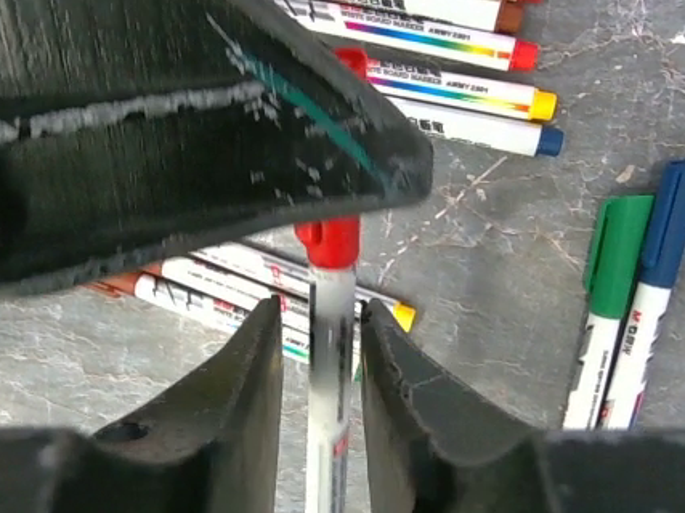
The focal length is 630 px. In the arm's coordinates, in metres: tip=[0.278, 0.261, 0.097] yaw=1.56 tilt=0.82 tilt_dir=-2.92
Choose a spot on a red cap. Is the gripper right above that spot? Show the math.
Red cap: pixel (332, 242)
Where the gripper would land: (321, 319)
Gap right in the picture ≈ 0.009 m
Gap up in the picture ≈ 0.020 m
Picture right, in the arm's axes = (cos(yaw), sin(yaw)) = (cos(1.56), sin(1.56)) = (0.011, 1.000)
Picture up, in the arm's axes = (-sin(yaw), cos(yaw)) = (-1.000, 0.011)
Move = gap right * picture right + gap up * picture up = 0.009 * (0.011, 1.000) + 0.020 * (-1.000, 0.011) = (-0.020, 0.009) m
New position = tip + move = (0.278, 0.261) + (-0.020, 0.009) = (0.258, 0.270) m
Distance to move = sqrt((-0.020)^2 + 0.009^2) = 0.022 m
Lined up (within 0.02 m)? 0.022 >= 0.02, so no
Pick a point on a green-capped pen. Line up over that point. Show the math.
Green-capped pen: pixel (615, 247)
Where the gripper would land: (321, 319)
Gap right in the picture ≈ 0.080 m
Gap up in the picture ≈ 0.012 m
Picture right, in the arm's axes = (cos(yaw), sin(yaw)) = (cos(1.56), sin(1.56)) = (0.011, 1.000)
Picture up, in the arm's axes = (-sin(yaw), cos(yaw)) = (-1.000, 0.011)
Move = gap right * picture right + gap up * picture up = 0.080 * (0.011, 1.000) + 0.012 * (-1.000, 0.011) = (-0.011, 0.080) m
New position = tip + move = (0.278, 0.261) + (-0.011, 0.080) = (0.267, 0.341) m
Distance to move = sqrt((-0.011)^2 + 0.080^2) = 0.081 m
Already lined up (within 0.02 m)? 0.081 >= 0.02, so no
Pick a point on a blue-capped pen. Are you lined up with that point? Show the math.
Blue-capped pen: pixel (671, 223)
Where the gripper would land: (321, 319)
Gap right in the picture ≈ 0.096 m
Gap up in the picture ≈ 0.020 m
Picture right, in the arm's axes = (cos(yaw), sin(yaw)) = (cos(1.56), sin(1.56)) = (0.011, 1.000)
Picture up, in the arm's axes = (-sin(yaw), cos(yaw)) = (-1.000, 0.011)
Move = gap right * picture right + gap up * picture up = 0.096 * (0.011, 1.000) + 0.020 * (-1.000, 0.011) = (-0.019, 0.096) m
New position = tip + move = (0.278, 0.261) + (-0.019, 0.096) = (0.259, 0.357) m
Distance to move = sqrt((-0.019)^2 + 0.096^2) = 0.098 m
Lined up (within 0.02 m)? 0.098 >= 0.02, so no
